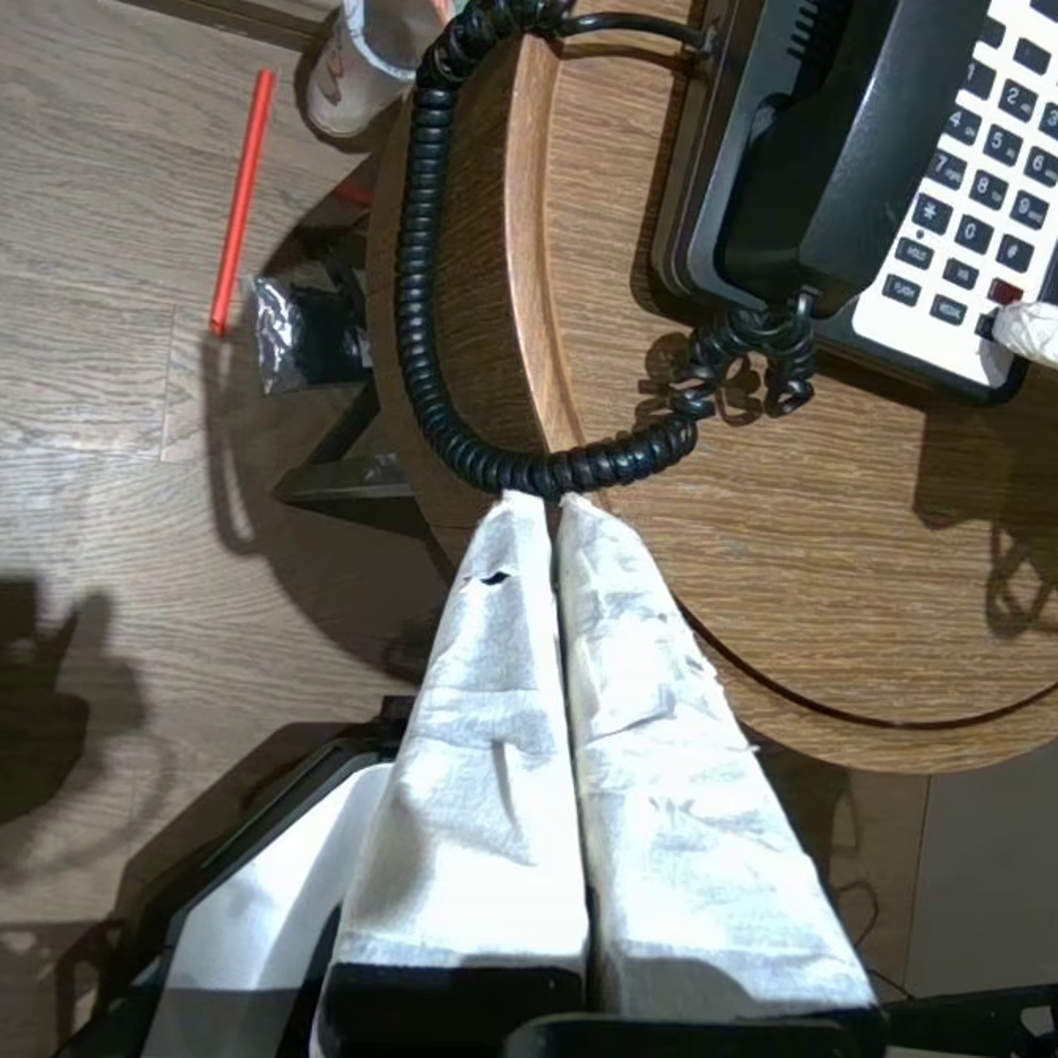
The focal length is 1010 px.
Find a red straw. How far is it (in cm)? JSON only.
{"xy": [243, 197], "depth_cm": 88.5}
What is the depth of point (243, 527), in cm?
88.9
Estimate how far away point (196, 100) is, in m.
0.868
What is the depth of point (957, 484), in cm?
40.8
